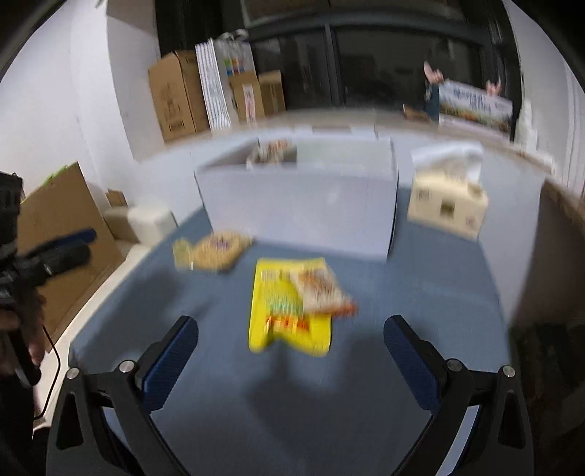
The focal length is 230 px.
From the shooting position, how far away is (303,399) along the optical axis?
166 millimetres

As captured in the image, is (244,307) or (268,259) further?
(268,259)

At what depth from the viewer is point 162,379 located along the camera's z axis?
6.6 centimetres

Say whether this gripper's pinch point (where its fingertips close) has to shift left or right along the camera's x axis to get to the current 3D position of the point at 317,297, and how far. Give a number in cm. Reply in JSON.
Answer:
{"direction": "right", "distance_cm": 2.8}

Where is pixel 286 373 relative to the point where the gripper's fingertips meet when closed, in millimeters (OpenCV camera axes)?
(-3, 75, 58)

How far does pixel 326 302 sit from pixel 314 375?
0.240 feet

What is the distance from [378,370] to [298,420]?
85mm

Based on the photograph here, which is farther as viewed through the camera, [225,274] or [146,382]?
[225,274]

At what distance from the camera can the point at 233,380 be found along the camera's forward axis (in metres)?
0.186

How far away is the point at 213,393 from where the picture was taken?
0.176 metres

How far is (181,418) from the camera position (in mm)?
154

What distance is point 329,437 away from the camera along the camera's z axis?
0.444 feet

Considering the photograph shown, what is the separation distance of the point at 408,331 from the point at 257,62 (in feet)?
3.987

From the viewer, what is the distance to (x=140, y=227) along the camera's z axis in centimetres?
83.8

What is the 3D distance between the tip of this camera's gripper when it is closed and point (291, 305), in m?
0.094

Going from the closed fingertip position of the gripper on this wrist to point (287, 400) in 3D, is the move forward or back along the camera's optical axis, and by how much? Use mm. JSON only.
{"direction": "forward", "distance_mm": 38}

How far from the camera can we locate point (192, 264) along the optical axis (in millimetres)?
313

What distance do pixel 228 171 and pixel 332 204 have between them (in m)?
0.144

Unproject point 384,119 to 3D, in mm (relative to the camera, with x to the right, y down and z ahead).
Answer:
(268, -371, 505)

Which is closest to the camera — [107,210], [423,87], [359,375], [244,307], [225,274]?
[359,375]

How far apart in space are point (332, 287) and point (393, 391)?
122mm

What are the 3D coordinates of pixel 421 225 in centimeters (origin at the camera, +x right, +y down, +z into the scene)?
(22.1, -4.7, 32.6)

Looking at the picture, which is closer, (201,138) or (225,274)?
(225,274)

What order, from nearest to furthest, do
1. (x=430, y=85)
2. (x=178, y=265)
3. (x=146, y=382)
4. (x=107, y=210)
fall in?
(x=146, y=382)
(x=178, y=265)
(x=430, y=85)
(x=107, y=210)

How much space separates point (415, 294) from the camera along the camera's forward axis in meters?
0.231

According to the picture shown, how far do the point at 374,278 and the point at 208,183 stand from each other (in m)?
0.264

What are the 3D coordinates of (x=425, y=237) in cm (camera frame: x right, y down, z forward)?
(21.1, -2.4, 30.2)
